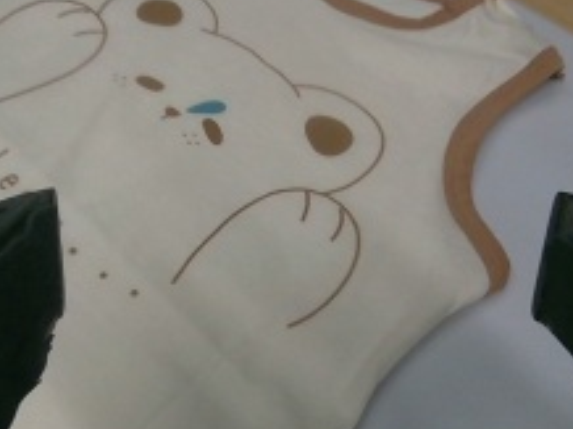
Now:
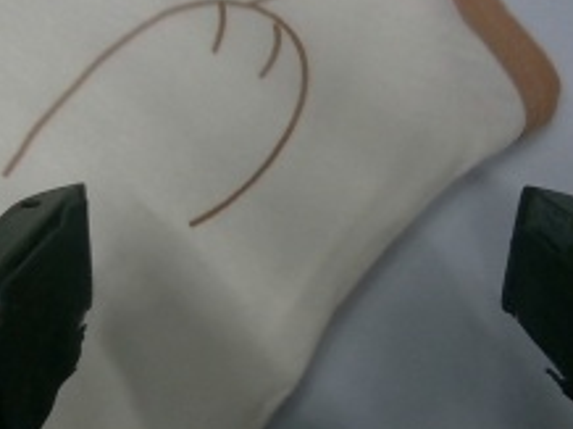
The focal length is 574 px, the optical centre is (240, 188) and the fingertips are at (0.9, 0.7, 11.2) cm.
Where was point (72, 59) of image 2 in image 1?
[214, 214]
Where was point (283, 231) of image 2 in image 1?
[344, 336]
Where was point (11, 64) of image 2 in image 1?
[175, 213]
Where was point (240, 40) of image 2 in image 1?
[318, 216]
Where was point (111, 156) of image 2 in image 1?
[240, 278]
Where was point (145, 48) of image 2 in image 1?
[259, 213]
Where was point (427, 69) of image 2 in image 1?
[432, 247]
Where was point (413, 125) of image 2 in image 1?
[423, 280]
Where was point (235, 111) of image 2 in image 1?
[315, 260]
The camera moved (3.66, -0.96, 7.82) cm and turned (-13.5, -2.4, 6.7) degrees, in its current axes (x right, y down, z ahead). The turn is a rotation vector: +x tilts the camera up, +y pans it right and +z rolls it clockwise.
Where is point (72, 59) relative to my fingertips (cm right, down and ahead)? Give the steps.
In image 1: (214, 214)
Lens distortion: small
Without the rotation = (214, 214) rotated by (13.5, 2.4, -6.7) degrees = (233, 79)
Disparity in x = 233 - 72 = 161 px
Pixels from centre = 233 - 240 = -7 px
Depth = (focal length * move right - pixels from centre * move ahead) / disparity = (574 * 3.66 - (-7) * 7.82) / 161 = (2100.84 - (-54.74)) / 161 = 2155.58 / 161 = 13.4 cm
Right of the camera = (x - centre x) * depth / focal length = (72 - 240) * 13.4 / 574 = -3.9 cm
Down from the camera = (y - centre y) * depth / focal length = (59 - 188) * 13.4 / 574 = -3.0 cm
From the fingertips = (right, down, depth) - fingertips = (-3.9, -3.0, 13.4) - (0.9, 0.7, 11.2) = (-4.8, -3.7, 2.2) cm
If I closed now, would that point be between the fingertips? no
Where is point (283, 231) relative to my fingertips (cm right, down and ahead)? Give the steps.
In image 1: (344, 336)
Lens distortion: small
Without the rotation = (344, 336) rotated by (13.5, 2.4, -6.7) degrees = (374, 184)
Disparity in x = 374 - 283 = 91 px
Pixels from centre = 374 - 240 = 134 px
Depth = (focal length * move right - pixels from centre * move ahead) / disparity = (574 * 3.66 - 134 * 7.82) / 91 = (2100.84 - 1047.88) / 91 = 1052.96 / 91 = 11.6 cm
Right of the camera = (x - centre x) * depth / focal length = (283 - 240) * 11.6 / 574 = 0.9 cm
Down from the camera = (y - centre y) * depth / focal length = (231 - 188) * 11.6 / 574 = 0.9 cm
From the fingertips = (right, down, depth) - fingertips = (0.9, 0.9, 11.6) - (0.9, 0.7, 11.2) = (0.0, 0.2, 0.4) cm
If I closed now, would that point be between the fingertips? yes
